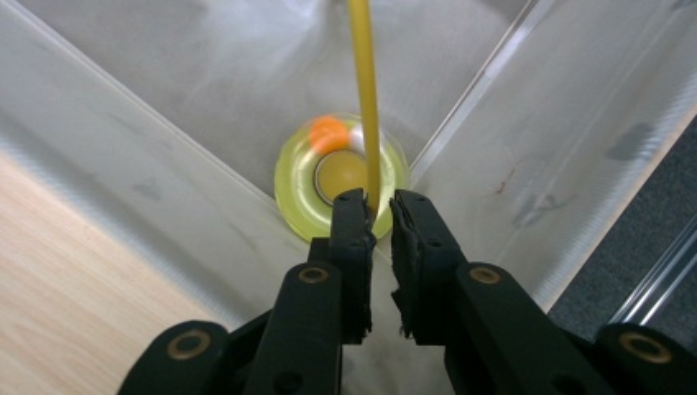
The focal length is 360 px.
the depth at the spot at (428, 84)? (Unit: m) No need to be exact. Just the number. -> 0.27
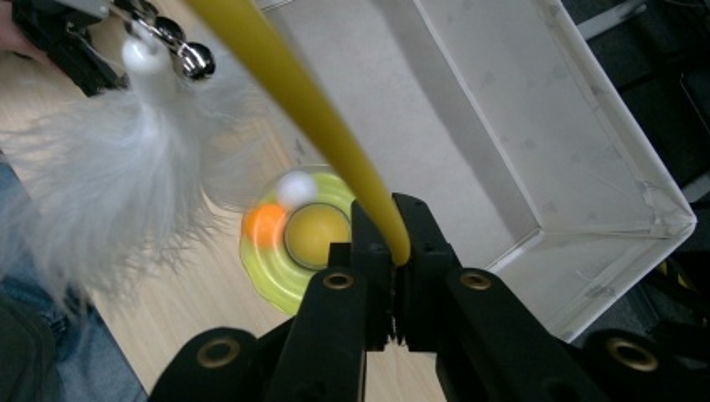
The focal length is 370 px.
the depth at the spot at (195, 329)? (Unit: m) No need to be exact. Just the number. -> 0.41
